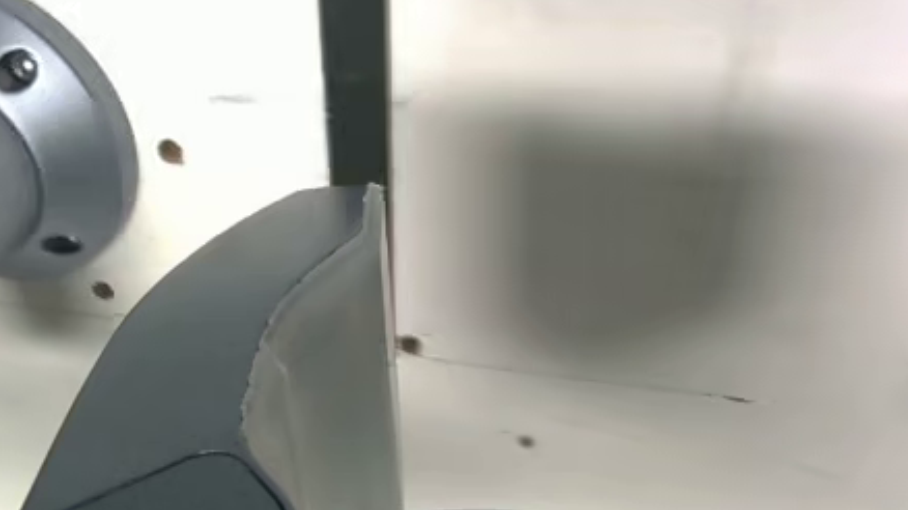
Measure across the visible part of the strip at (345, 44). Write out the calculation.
Actual span ≈ 2.0 cm
Edges: (320, 45), (388, 43)
Span in the image = √((388 - 320)² + (45 - 43)²) = 68 px
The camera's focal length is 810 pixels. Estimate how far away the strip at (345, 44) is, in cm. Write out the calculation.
Distance from the camera = focal length × actual span / span in the image = 810 × 2.0 / 68 = 23.8 cm
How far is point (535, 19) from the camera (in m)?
0.213
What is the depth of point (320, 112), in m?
0.241
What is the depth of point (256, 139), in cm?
25.1
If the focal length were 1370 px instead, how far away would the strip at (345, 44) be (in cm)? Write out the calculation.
Distance from the camera = focal length × actual span / span in the image = 1370 × 2.0 / 68 = 40.3 cm
